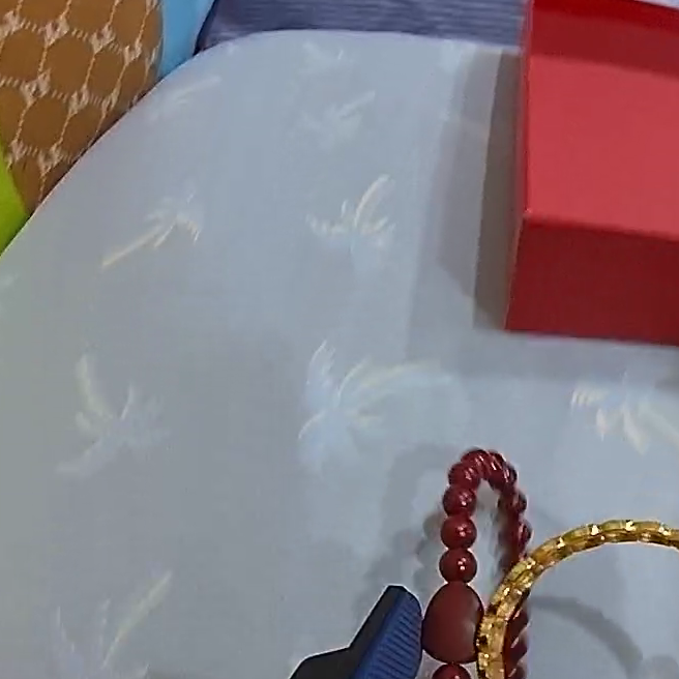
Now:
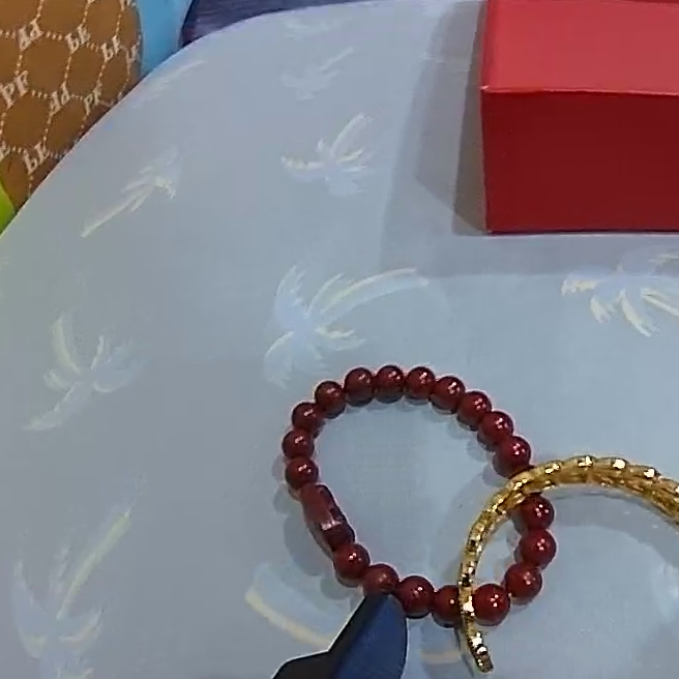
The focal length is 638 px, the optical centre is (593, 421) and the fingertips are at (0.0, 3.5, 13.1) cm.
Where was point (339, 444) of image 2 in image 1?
[371, 528]
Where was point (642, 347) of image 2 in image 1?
[636, 463]
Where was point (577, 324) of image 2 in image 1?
[582, 436]
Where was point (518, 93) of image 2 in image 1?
[557, 226]
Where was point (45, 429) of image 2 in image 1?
[74, 474]
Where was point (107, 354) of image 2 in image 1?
[137, 407]
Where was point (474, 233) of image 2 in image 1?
[493, 328]
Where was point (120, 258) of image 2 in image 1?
[144, 300]
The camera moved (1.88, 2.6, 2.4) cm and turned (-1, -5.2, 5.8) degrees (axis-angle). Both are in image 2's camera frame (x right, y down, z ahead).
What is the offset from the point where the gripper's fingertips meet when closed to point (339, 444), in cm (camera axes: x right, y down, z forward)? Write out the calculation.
In image 1: (371, 528)
Lens distortion: noticeable, but triangulation still works here
With the camera's turn undone = (371, 528) rotated by (1, 5.2, -5.8) degrees = (445, 532)
Shift in x = 445 - 339 = 106 px
Pixels from centre = 445 - 593 = -148 px
Depth = (focal length * move right - pixels from centre * move ahead) / shift = (638 * 1.88 - (-148) * 2.4) / 106 = (1199.44 - (-355.2)) / 106 = 1554.64 / 106 = 14.7 cm
Right of the camera ~ -6.2 cm
Down from the camera ~ 0.6 cm
Offset = (right, down, depth) - fingertips = (-6.2, 0.6, 14.7) - (0.0, 3.5, 13.1) = (-6.2, -2.9, 1.6) cm
Between the fingers? no
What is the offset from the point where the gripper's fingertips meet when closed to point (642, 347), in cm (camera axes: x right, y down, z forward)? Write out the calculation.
In image 1: (636, 463)
Lens distortion: small
With the camera's turn undone = (636, 463) rotated by (1, 5.2, -5.8) degrees = (698, 445)
Shift in y = 445 - 347 = 98 px
Pixels from centre = 445 - 421 = 24 px
Depth = (focal length * move down - pixels from centre * move ahead) / shift = (638 * 2.6 - 24 * 2.4) / 98 = (1658.8 - 57.6) / 98 = 1601.2 / 98 = 16.3 cm
Right of the camera = (x - centre x) * depth / focal length = (642 - 593) * 16.3 / 638 = 1.3 cm
Down from the camera = (y - centre y) * depth / focal length = (347 - 421) * 16.3 / 638 = -1.9 cm
Offset = (right, down, depth) - fingertips = (1.3, -1.9, 16.3) - (0.0, 3.5, 13.1) = (1.3, -5.4, 3.2) cm
Between the fingers? no
